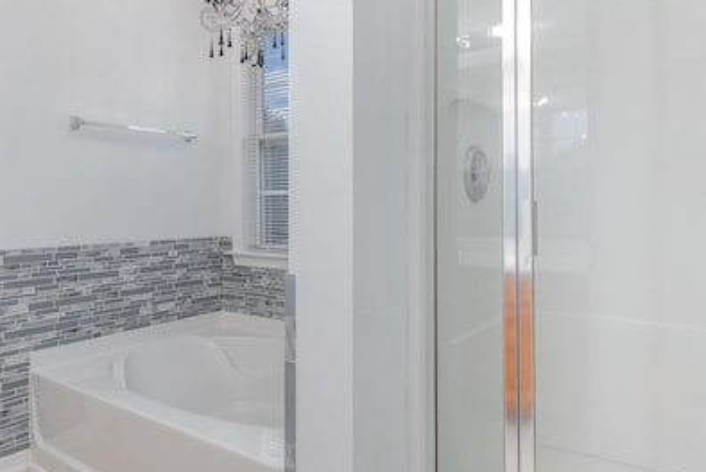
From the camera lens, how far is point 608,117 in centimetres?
178

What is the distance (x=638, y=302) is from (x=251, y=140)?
6.93ft

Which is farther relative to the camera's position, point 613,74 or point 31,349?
point 31,349

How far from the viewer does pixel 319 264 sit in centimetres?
132

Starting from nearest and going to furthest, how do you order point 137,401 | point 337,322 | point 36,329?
point 337,322, point 137,401, point 36,329

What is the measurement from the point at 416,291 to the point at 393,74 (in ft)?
1.89

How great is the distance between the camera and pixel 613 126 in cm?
181

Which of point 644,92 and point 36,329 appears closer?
point 644,92

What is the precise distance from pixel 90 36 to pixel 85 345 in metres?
1.44

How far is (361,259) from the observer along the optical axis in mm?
1287

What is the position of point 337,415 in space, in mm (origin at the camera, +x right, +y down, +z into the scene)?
(-39, 420, 1314)

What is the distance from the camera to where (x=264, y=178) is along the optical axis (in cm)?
312

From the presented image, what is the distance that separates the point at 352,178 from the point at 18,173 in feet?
5.68

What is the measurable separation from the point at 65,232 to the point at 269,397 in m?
1.24

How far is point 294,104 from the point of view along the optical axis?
1.34m

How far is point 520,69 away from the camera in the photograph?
135cm

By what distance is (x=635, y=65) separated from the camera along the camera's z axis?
70.2 inches

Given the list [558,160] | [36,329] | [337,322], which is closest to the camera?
[337,322]

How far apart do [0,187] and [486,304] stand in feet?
6.47

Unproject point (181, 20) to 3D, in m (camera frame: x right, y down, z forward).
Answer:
(-0.93, -1.17, 2.85)

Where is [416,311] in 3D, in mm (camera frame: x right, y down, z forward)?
(168, 199, 1490)

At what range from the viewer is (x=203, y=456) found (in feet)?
5.49

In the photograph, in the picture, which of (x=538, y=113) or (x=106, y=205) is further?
(x=106, y=205)
